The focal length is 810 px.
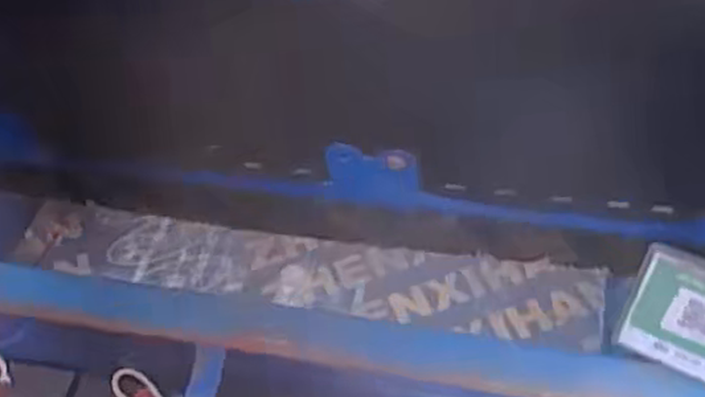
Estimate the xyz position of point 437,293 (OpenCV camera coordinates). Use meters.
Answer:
(0.074, 0.084, 0.700)

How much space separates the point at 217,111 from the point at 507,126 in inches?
5.89

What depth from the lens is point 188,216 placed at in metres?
0.590

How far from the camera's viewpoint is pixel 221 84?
1.367 feet

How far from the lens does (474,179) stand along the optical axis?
41.8cm

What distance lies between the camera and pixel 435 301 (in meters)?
0.695

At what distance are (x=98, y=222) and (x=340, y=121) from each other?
1.445 ft

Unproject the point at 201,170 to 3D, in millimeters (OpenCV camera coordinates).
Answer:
(-85, -15, 462)

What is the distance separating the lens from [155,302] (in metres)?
0.582

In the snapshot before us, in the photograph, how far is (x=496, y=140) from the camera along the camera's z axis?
1.289 feet

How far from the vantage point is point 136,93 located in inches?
16.66

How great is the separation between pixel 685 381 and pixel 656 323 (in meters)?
0.073

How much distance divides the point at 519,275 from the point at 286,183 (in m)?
0.320

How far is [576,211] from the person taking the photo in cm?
41.9

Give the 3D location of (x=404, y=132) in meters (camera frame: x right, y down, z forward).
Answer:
(0.026, -0.031, 0.400)

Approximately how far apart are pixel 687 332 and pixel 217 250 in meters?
0.433

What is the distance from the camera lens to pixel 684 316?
1.444ft

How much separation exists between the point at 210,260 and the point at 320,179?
12.75 inches
